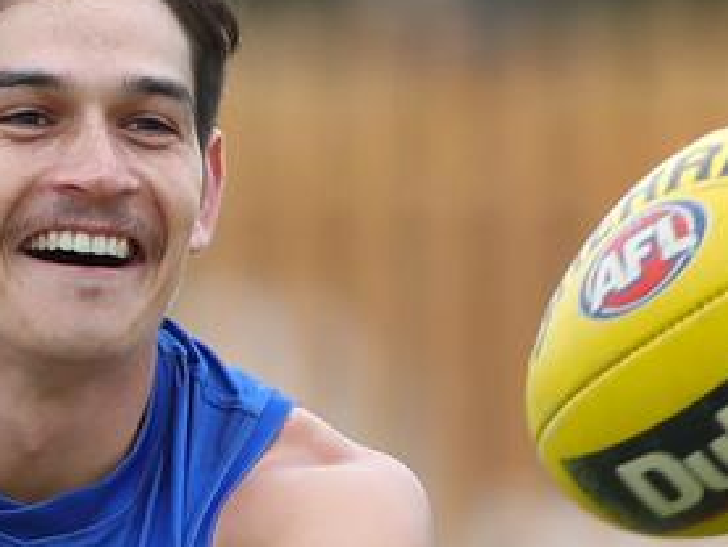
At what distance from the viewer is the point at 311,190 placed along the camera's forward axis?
38.5 m

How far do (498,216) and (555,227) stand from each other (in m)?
0.34

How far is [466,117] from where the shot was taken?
126ft

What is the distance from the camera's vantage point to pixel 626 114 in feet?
125

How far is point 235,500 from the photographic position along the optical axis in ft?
41.7

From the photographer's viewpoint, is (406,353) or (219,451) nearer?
(219,451)

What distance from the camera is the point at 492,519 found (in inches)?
1476

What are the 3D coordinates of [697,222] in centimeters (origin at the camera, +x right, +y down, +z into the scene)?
(56, -9, 1308)

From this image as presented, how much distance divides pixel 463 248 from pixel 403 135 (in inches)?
25.2

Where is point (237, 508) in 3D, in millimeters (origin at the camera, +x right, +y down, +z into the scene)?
(-207, 387, 12682)

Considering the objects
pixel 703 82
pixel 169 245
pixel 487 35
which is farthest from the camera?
pixel 487 35

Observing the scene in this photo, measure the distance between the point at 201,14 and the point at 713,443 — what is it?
112cm

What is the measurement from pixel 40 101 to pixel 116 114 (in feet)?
0.42

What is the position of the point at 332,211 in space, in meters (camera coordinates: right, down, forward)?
(-0.16, -0.31, 38.42)

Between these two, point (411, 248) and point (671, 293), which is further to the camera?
point (411, 248)

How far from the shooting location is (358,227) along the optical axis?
126ft

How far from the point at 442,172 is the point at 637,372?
1010 inches

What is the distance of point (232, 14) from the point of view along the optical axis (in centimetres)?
1309

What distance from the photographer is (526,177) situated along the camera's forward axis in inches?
1506

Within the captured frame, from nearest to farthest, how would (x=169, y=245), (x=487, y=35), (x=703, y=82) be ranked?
(x=169, y=245) → (x=703, y=82) → (x=487, y=35)

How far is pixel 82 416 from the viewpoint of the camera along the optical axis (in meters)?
12.9

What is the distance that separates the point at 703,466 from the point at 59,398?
42.9 inches

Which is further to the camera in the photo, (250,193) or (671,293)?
(250,193)
